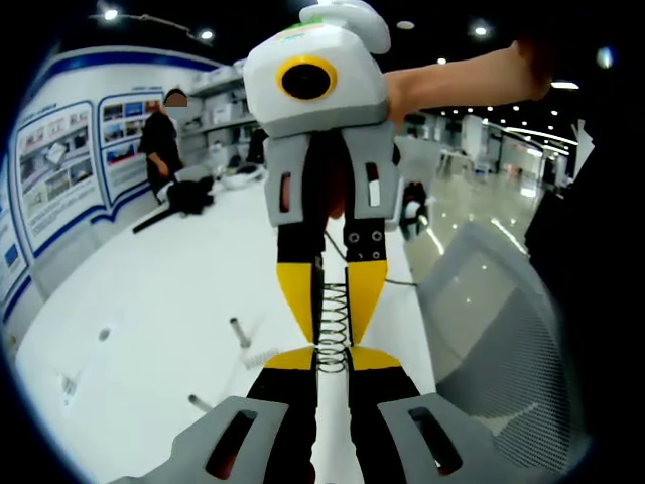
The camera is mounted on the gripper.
Find which of the white bench at (x=152, y=304) and the spot at (x=437, y=126) lies farther from the camera. Return JSON.

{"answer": "spot at (x=437, y=126)"}

From the spot at (x=436, y=234), how far is the spot at (x=437, y=126) in inches? Return JSON.

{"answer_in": 170.5}

From where the camera stands, is the spot at (x=436, y=234) or the spot at (x=212, y=337) closer? Return JSON.

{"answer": "spot at (x=212, y=337)"}

